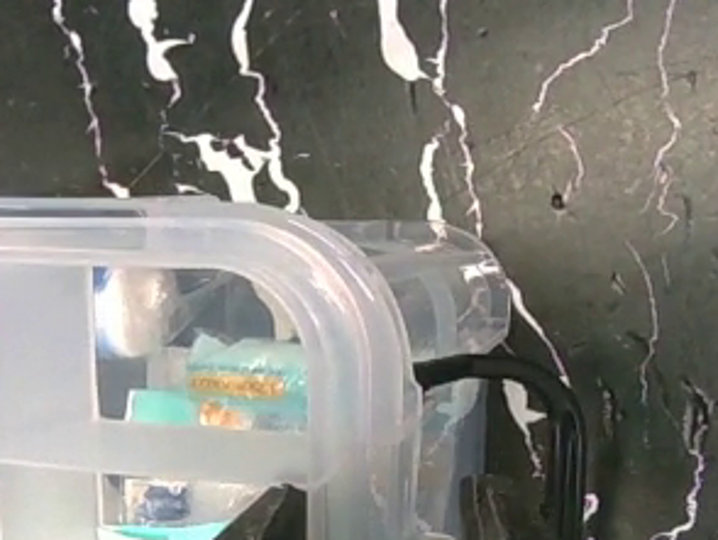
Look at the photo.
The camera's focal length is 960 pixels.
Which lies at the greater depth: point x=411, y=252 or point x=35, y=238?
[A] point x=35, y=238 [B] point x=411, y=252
B

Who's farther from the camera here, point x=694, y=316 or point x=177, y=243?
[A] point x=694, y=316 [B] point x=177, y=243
A

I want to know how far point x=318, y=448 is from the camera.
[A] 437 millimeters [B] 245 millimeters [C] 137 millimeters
C

